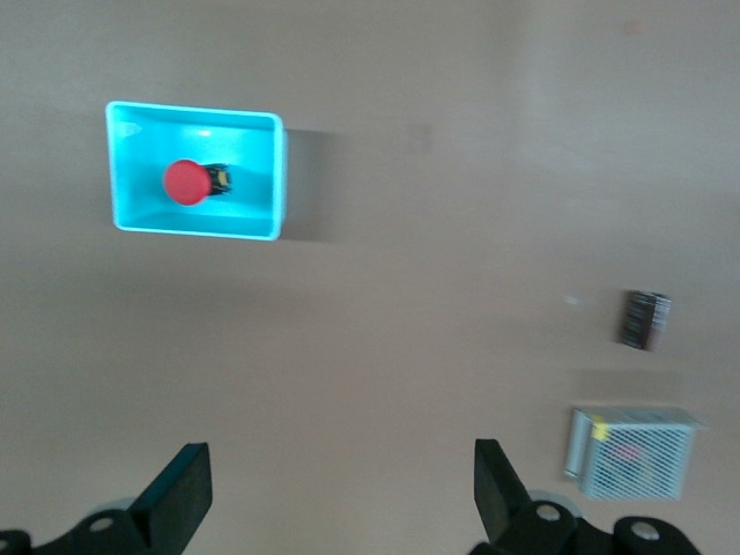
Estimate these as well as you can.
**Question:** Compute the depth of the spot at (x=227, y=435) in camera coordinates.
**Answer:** approximately 53.6 cm

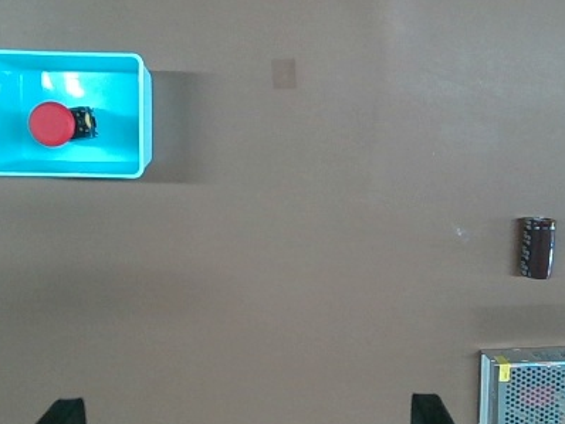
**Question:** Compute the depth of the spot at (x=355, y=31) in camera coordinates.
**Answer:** approximately 54.5 cm

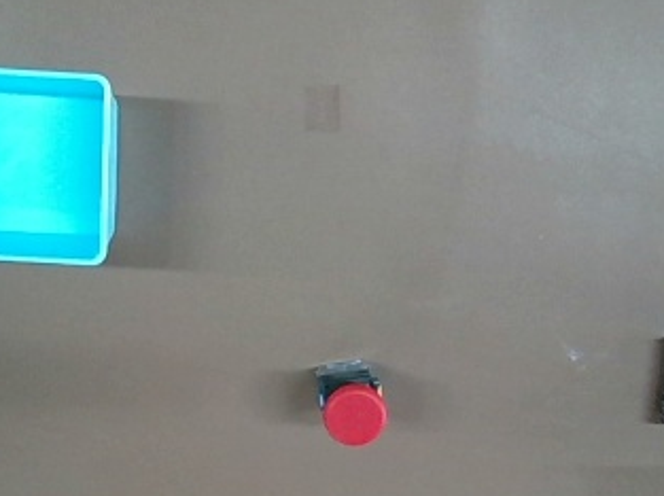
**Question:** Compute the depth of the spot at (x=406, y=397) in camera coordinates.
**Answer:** approximately 57.7 cm

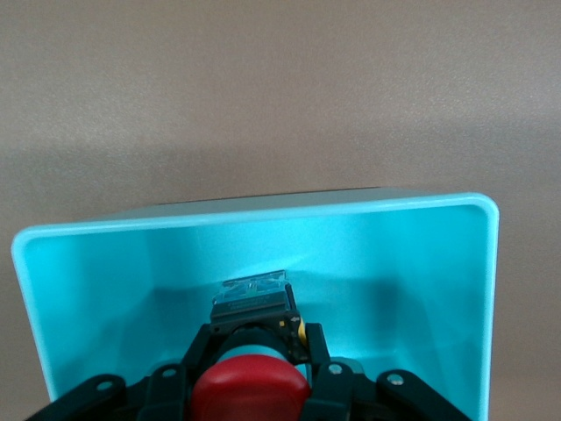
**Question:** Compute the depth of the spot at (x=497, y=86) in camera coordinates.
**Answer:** approximately 15.9 cm

